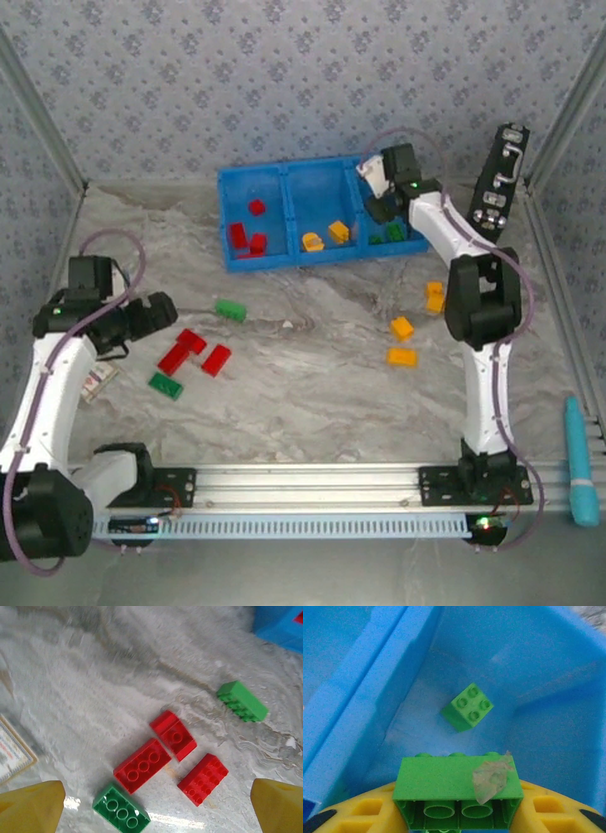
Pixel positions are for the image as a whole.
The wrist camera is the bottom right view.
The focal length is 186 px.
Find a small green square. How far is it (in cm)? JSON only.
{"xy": [467, 706], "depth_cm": 17.1}
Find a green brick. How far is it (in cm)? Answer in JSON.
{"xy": [456, 787], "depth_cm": 6.9}
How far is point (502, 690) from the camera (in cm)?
22.0
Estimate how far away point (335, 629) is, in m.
0.179
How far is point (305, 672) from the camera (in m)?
0.165
